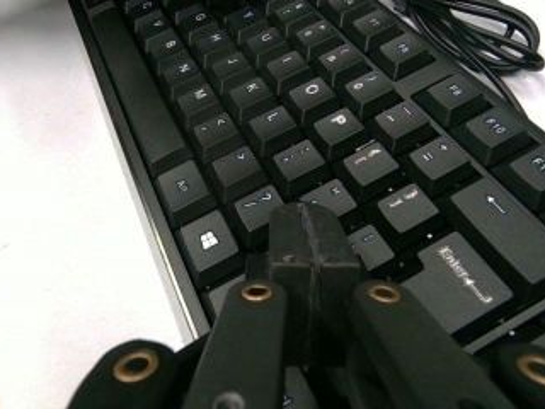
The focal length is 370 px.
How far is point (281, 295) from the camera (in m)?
0.07
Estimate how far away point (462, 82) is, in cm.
13.0
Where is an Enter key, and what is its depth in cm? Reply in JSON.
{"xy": [464, 276], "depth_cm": 9.9}
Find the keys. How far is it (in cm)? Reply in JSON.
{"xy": [302, 161], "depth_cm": 12.5}
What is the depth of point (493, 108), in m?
0.13
